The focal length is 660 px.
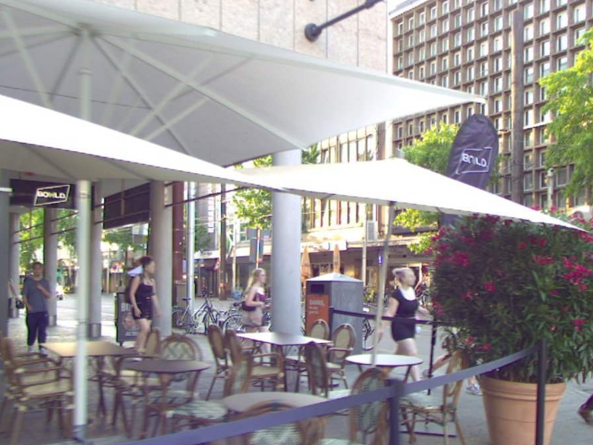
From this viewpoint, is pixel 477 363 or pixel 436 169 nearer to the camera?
pixel 436 169

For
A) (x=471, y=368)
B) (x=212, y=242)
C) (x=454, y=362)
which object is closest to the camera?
(x=454, y=362)

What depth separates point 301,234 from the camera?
8.90m

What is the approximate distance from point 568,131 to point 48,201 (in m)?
19.0

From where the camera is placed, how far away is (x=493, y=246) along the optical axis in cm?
556

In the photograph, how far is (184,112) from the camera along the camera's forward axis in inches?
210

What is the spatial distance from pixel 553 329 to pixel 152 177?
8882 millimetres

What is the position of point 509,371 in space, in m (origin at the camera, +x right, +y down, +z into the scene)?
(1.82, 1.23, 5.63)

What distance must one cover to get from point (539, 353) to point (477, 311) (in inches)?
22.3

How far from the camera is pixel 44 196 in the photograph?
13325mm

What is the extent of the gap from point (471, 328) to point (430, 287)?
1.89 feet

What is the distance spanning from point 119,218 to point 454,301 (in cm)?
1061

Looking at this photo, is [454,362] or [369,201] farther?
[369,201]

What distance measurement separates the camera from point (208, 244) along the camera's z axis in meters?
62.5

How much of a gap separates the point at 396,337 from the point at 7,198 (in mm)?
8529

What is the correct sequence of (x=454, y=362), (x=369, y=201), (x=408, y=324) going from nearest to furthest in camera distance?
(x=454, y=362) < (x=408, y=324) < (x=369, y=201)

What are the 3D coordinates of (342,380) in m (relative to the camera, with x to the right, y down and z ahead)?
(0.62, 2.06, 8.84)

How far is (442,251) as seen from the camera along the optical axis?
5629 mm

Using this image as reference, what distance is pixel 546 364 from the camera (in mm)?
5036

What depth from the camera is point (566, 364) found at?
5.31m

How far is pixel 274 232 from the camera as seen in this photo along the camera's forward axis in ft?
29.2

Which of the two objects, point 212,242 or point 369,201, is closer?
point 369,201

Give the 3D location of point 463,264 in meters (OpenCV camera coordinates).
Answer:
(1.38, 0.34, 5.47)
